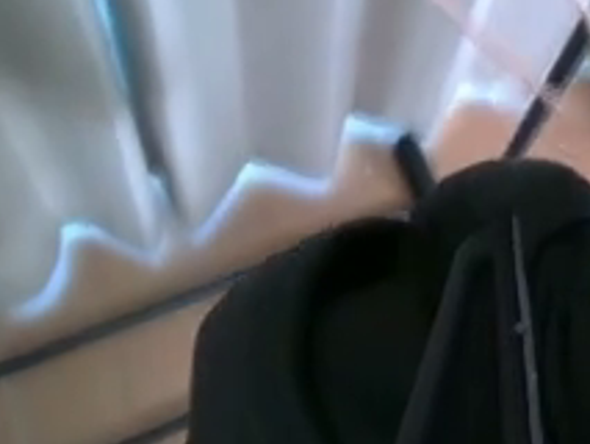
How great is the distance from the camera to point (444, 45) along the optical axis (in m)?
1.18

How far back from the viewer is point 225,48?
1071 millimetres

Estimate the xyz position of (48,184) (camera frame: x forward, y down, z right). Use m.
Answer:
(1.232, -0.045, -0.300)

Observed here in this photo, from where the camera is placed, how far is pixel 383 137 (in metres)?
1.46

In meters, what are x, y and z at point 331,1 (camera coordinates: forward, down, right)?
(0.957, -0.224, 0.041)

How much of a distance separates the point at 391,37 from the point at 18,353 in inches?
26.48

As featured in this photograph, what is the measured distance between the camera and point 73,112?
3.343 ft

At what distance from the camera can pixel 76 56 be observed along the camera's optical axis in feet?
2.97

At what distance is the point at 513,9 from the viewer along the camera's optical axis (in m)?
1.27

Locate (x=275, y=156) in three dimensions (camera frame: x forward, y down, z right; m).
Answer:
(1.365, -0.094, -0.022)

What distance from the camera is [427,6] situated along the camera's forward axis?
1.12 metres

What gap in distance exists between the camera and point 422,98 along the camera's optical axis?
1.32 metres

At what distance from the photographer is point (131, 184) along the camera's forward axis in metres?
1.16

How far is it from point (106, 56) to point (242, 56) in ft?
0.79

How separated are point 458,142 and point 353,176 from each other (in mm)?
184
